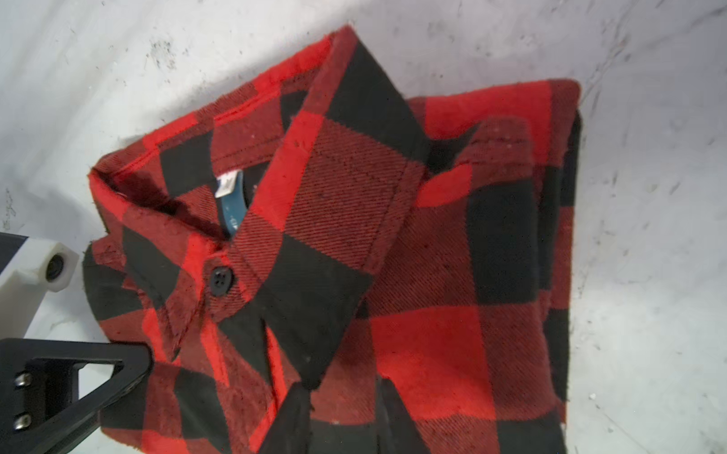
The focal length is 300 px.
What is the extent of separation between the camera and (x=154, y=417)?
17.1 cm

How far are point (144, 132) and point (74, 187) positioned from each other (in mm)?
95

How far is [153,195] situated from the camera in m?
0.155

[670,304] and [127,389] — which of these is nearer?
[670,304]

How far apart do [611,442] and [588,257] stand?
0.245ft

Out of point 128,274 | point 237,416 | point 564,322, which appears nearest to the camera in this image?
point 564,322

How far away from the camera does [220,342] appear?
136 millimetres

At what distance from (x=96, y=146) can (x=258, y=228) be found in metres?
0.205

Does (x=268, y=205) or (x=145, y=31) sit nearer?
(x=268, y=205)

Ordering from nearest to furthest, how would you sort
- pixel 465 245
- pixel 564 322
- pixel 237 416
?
pixel 465 245, pixel 564 322, pixel 237 416

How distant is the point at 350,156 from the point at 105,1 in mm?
225

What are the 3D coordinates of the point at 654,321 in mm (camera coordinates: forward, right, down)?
(125, 110, 34)

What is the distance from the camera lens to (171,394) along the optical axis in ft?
0.546

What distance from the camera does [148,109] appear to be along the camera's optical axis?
0.188 metres

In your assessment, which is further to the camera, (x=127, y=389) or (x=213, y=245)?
(x=127, y=389)

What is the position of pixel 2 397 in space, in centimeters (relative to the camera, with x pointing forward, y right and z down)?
(14.6, -19.2, 8.5)

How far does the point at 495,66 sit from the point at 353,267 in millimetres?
98

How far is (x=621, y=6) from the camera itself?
11.4 centimetres

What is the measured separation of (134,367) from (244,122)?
0.158 m

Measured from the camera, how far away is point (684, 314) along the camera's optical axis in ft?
0.400

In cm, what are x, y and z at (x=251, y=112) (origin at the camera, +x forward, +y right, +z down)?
(12.9, -4.9, -4.7)

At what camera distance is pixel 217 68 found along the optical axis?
0.550 feet

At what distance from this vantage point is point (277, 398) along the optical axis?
0.124 metres
